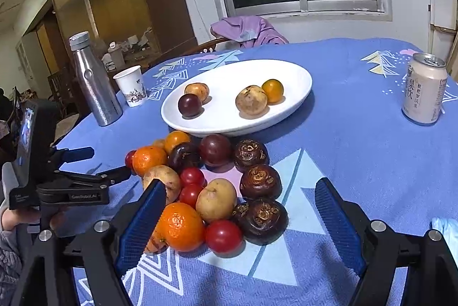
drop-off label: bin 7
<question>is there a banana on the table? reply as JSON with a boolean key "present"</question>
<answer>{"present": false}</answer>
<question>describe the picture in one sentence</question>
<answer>Black gripper jaws are in front of a pile of mixed round produce on a patterned tablecloth, with more on an oval plate, and a bottle, paper cup and drink can around it.</answer>
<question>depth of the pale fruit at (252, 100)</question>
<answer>30.9 cm</answer>
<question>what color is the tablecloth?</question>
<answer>The tablecloth is mostly blue.</answer>
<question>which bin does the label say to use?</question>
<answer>bin 7</answer>
